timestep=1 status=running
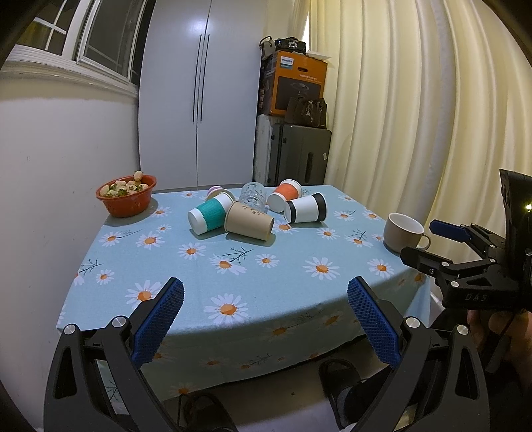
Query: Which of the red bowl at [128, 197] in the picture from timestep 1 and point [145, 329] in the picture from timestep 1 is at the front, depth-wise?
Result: point [145, 329] in the picture from timestep 1
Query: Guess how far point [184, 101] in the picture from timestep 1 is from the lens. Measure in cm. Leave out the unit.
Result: 135.0
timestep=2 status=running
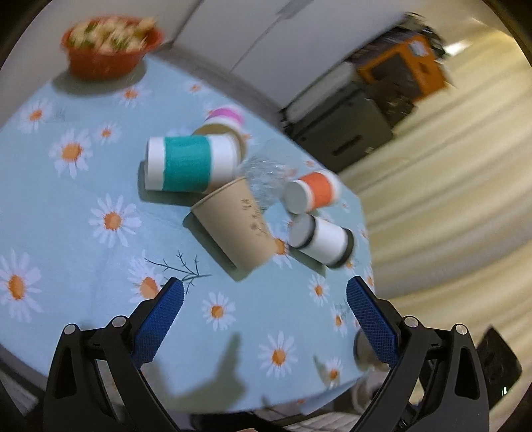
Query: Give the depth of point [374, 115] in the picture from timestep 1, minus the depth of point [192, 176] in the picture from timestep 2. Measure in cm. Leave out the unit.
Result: 82.4
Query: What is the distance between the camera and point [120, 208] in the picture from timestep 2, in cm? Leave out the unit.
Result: 17.1
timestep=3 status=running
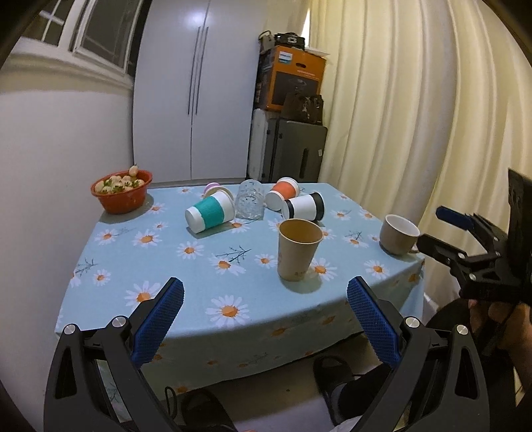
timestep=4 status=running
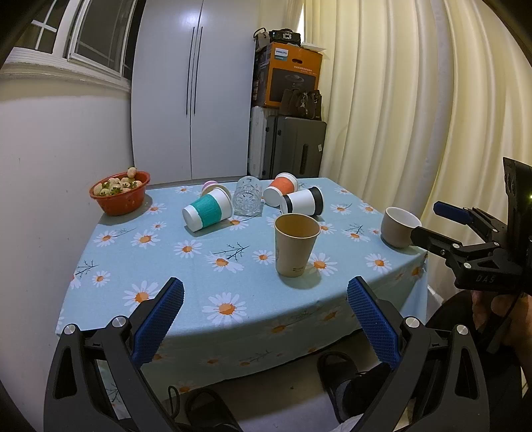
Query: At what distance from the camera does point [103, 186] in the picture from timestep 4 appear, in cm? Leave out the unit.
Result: 41.4
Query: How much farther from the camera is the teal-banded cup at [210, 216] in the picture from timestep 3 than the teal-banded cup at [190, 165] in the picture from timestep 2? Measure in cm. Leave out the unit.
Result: 22.4
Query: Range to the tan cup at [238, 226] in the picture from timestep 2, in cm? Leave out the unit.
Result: 19.6
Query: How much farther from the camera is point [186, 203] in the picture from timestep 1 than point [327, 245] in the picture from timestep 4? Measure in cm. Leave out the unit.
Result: 14.6
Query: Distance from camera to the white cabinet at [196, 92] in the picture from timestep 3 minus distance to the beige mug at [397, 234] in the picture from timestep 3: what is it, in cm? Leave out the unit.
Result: 94.1
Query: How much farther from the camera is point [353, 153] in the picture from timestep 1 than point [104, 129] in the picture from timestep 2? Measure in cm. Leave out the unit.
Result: 103.2
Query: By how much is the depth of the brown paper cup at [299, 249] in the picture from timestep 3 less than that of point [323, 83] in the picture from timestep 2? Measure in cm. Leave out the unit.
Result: 86.9
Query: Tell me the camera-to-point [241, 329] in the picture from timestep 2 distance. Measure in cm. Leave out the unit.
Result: 20.8
